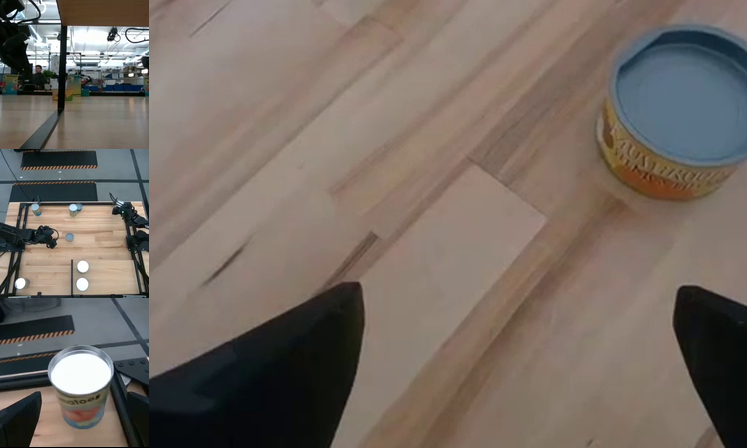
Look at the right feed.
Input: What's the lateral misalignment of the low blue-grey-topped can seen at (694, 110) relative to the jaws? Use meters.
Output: 0.071 m to the right
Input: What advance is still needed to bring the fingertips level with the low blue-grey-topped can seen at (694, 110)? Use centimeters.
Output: 10.0 cm
